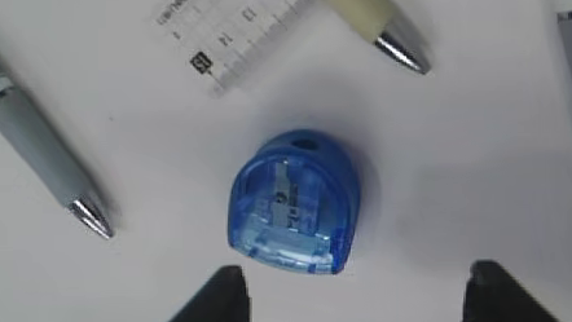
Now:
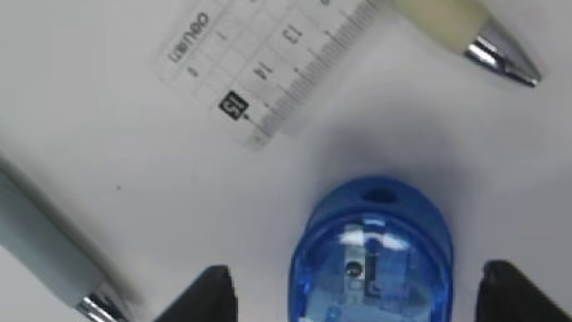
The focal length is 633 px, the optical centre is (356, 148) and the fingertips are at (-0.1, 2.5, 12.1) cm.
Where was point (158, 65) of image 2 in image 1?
[149, 26]
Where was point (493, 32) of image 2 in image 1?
[394, 29]
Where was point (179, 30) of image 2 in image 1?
[166, 1]
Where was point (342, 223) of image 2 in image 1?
[273, 161]
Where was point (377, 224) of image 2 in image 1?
[300, 164]
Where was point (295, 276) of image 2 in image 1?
[235, 198]
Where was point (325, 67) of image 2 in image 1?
[271, 42]
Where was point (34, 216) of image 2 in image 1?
[44, 132]
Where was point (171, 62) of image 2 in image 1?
[158, 25]
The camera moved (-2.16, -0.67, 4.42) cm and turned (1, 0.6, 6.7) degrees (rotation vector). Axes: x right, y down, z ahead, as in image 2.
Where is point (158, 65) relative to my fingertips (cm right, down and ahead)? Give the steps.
Same point in image 1: (149, 26)
Lens distortion: small
Corrected for the turn = (149, 26) rotated by (-1, -0.6, -6.7) degrees = (130, 62)
Shift in x = 130 − 158 = -28 px
Pixels from centre = 130 − 356 = -226 px
Depth = (focal length × move right − pixels from centre × move ahead) ÷ shift = (633 × (-2.16) − (-226) × 4.42) ÷ (-28) = (-1367.28 − (-998.92)) ÷ (-28) = -368.36 ÷ (-28) = 13.2 cm
Right of the camera = (x − centre x) × depth ÷ focal length = (158 − 356) × 13.2 ÷ 633 = -4.1 cm
Down from the camera = (y − centre y) × depth ÷ focal length = (65 − 148) × 13.2 ÷ 633 = -1.7 cm
Offset = (right, down, depth) − fingertips = (-4.1, -1.7, 13.2) − (-0.1, 2.5, 12.1) = (-4.0, -4.2, 1.1) cm
Would the fingertips close on that exact spot? no
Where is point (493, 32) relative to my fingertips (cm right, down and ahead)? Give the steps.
Same point in image 1: (394, 29)
Lens distortion: small
Corrected for the turn = (394, 29) rotated by (-1, -0.6, -6.7) degrees = (374, 37)
Shift in x = 374 − 493 = -119 px
Pixels from centre = 374 − 356 = 18 px
Depth = (focal length × move right − pixels from centre × move ahead) ÷ shift = (633 × (-2.16) − 18 × 4.42) ÷ (-119) = (-1367.28 − 79.56) ÷ (-119) = -1446.84 ÷ (-119) = 12.2 cm
Right of the camera = (x − centre x) × depth ÷ focal length = (493 − 356) × 12.2 ÷ 633 = 2.6 cm
Down from the camera = (y − centre y) × depth ÷ focal length = (32 − 148) × 12.2 ÷ 633 = -2.2 cm
Offset = (right, down, depth) − fingertips = (2.6, -2.2, 12.2) − (-0.1, 2.5, 12.1) = (2.7, -4.7, 0.1) cm
Would the fingertips close on that exact spot? no
